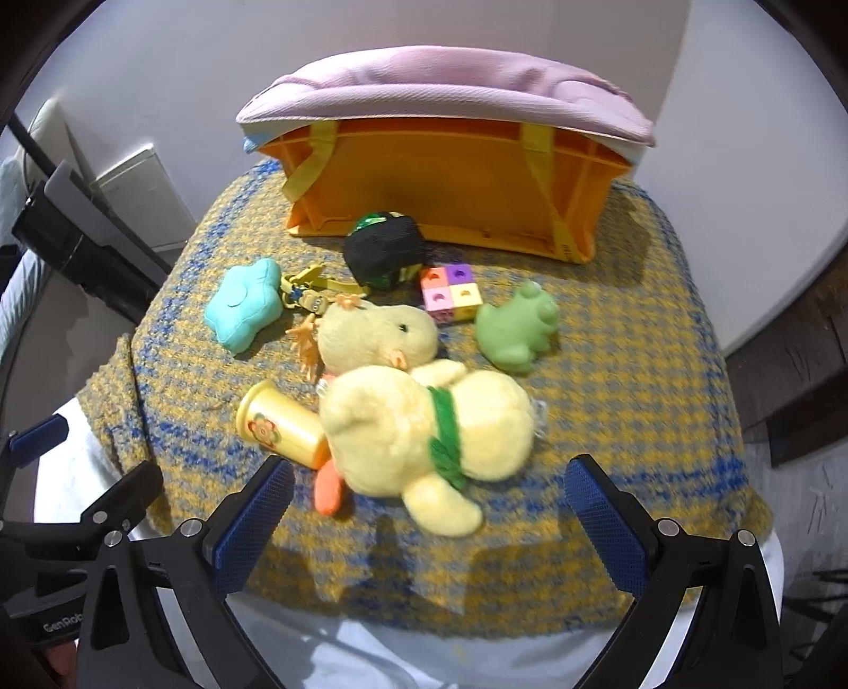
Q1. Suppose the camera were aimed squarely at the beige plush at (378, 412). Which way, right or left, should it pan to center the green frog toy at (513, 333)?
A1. Right

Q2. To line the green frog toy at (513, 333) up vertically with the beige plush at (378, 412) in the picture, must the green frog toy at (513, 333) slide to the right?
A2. No

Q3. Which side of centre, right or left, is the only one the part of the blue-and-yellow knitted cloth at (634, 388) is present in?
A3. Right

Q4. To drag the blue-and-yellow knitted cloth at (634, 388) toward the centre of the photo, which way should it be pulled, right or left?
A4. Left

